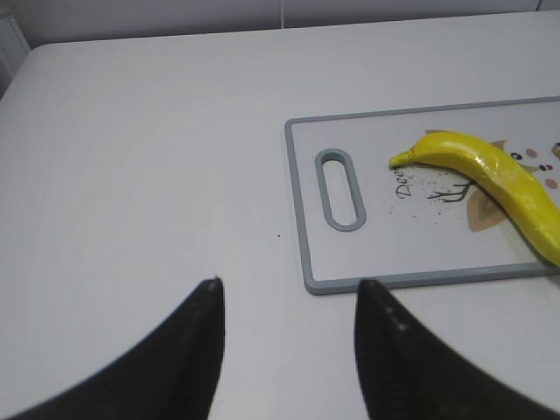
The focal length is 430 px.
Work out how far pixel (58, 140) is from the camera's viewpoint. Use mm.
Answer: It's 521 mm away.
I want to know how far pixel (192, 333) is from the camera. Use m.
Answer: 0.087 m or so.
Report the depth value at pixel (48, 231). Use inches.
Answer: About 17.0 in from the camera.
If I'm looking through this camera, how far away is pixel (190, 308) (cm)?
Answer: Maybe 9.8 cm.
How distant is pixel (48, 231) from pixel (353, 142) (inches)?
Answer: Around 13.1 in.
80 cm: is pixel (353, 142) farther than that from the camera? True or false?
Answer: False.
